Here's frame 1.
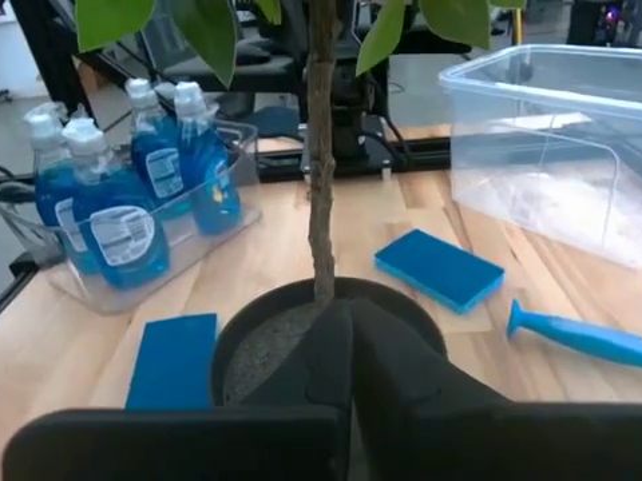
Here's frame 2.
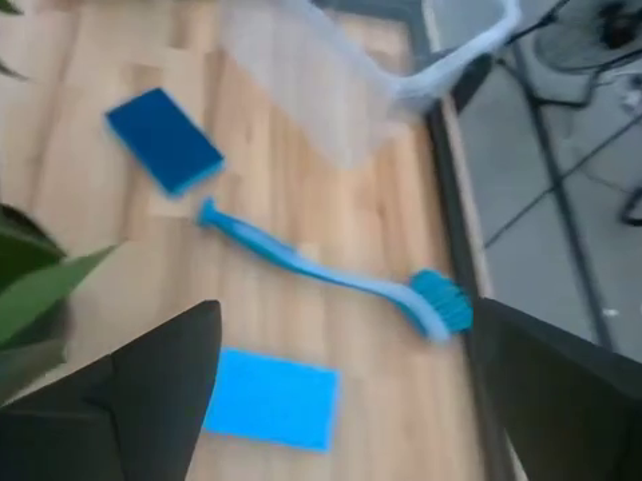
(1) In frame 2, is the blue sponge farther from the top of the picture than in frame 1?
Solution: no
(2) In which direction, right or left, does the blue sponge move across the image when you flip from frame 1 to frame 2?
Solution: left
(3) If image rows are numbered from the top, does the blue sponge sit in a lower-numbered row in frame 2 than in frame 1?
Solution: yes
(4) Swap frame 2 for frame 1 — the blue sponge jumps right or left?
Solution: right
